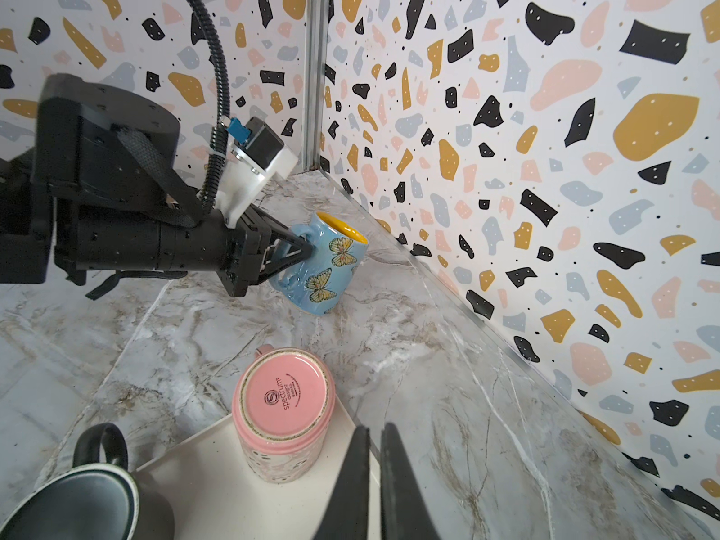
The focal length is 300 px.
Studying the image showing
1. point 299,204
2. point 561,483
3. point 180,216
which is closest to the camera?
point 180,216

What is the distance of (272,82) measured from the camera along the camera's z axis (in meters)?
0.635

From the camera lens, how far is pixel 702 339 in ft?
1.043

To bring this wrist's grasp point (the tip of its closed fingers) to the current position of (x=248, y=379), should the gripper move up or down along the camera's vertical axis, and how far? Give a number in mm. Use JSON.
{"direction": "down", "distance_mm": 38}

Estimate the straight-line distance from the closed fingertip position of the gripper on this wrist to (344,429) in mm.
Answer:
299

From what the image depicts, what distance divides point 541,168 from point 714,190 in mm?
163

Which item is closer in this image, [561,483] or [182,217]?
[182,217]

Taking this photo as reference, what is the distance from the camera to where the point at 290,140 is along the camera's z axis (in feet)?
2.430

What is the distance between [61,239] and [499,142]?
480mm

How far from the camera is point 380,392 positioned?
406 mm

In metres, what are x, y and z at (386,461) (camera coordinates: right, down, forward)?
(0.007, 0.045, 0.076)

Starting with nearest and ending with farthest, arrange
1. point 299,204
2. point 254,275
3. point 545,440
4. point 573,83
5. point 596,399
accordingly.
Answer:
point 254,275 → point 573,83 → point 545,440 → point 596,399 → point 299,204

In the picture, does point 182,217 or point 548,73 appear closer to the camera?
point 182,217

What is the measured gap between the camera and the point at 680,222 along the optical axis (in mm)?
304

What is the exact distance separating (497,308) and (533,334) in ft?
0.215

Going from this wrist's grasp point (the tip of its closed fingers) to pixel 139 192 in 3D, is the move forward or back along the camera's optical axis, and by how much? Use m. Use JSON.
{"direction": "forward", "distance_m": 0.127}

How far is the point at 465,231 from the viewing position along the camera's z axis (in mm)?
516

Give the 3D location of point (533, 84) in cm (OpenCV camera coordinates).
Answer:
(21.8, -21.8, 36.8)

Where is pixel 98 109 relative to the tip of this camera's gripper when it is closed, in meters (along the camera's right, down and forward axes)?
(-0.160, -0.140, 0.095)

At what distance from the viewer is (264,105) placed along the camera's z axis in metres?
0.654

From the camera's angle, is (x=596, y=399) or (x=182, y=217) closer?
(x=182, y=217)

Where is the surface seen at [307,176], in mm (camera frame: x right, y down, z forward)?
(-124, -210, 730)

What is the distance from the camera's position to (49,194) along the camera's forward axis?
0.202 m

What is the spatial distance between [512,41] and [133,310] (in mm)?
597

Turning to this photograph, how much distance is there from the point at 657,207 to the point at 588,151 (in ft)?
0.302

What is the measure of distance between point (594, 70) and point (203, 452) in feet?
1.876

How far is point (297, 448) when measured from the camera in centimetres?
24.6
